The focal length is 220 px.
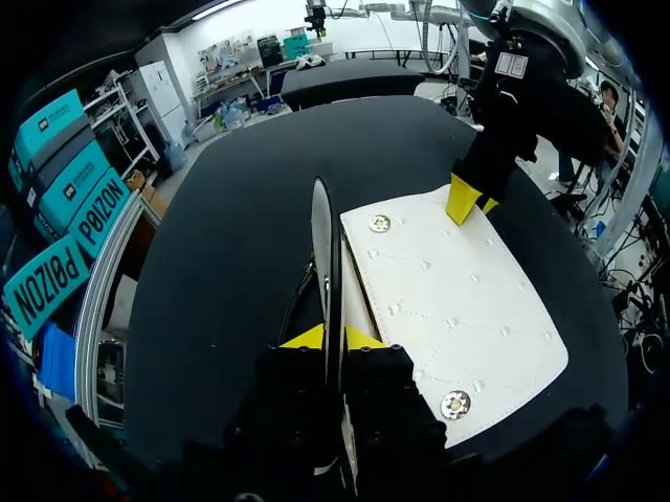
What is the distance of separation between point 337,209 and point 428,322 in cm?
17.9

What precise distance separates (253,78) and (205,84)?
1257 mm

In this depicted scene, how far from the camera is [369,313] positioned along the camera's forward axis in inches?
5.73

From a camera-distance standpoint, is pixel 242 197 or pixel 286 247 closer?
pixel 286 247

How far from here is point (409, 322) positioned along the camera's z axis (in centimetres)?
13.7

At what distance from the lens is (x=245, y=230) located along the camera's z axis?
0.917 ft

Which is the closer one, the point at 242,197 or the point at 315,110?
the point at 242,197

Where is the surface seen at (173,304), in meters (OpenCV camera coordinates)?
(-0.211, 0.073, 0.228)

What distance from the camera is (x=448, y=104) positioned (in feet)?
5.274

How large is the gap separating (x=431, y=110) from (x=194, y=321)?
643 mm

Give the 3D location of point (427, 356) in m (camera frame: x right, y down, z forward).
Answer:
(0.061, 0.070, 0.124)

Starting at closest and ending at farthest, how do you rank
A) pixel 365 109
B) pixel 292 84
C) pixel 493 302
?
pixel 493 302
pixel 365 109
pixel 292 84

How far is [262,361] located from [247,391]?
0.124 meters

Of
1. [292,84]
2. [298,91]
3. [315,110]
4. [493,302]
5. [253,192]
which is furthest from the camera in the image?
[292,84]

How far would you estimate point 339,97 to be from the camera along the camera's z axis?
33.48 inches

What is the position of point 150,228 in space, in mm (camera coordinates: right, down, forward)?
(-797, -88, 711)

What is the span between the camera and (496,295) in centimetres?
13.1

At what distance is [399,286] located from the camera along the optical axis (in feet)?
0.504

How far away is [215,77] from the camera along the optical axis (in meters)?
3.295

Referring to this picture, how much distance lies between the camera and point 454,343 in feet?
0.406

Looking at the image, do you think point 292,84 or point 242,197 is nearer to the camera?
point 242,197

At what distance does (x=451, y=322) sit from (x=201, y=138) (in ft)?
15.068

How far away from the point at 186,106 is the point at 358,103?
4.963 m
